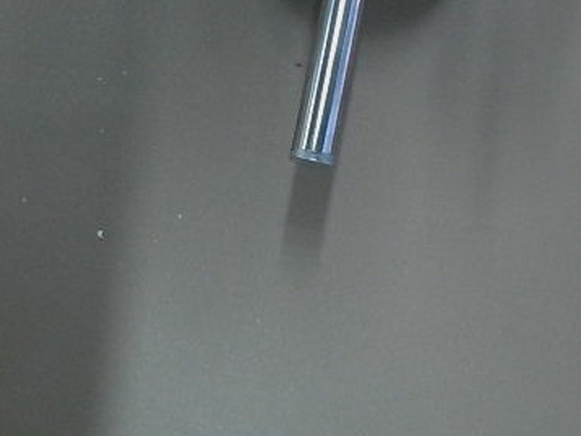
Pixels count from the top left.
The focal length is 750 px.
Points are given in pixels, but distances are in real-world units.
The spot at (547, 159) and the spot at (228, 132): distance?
Somewhere around 155 mm.
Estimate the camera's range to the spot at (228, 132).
356 mm from the camera.
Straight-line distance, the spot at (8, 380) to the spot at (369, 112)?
Somewhere around 209 mm.
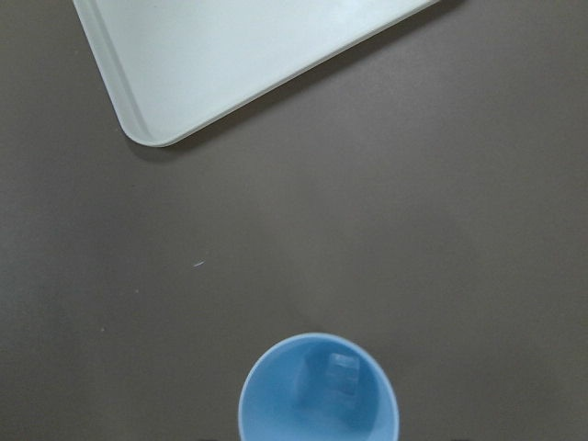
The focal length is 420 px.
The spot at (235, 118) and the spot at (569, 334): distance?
Somewhere around 276 mm.
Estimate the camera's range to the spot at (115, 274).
326 mm from the camera.
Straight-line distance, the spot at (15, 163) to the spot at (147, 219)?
Somewhere around 138 mm.
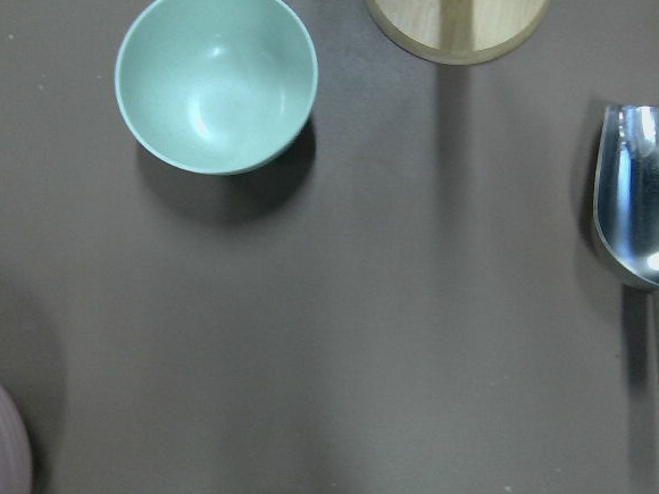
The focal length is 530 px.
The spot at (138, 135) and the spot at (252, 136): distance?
Somewhere around 85 mm.
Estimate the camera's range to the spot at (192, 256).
392 mm from the camera.
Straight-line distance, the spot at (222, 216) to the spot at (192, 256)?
Somewhere around 37 mm.
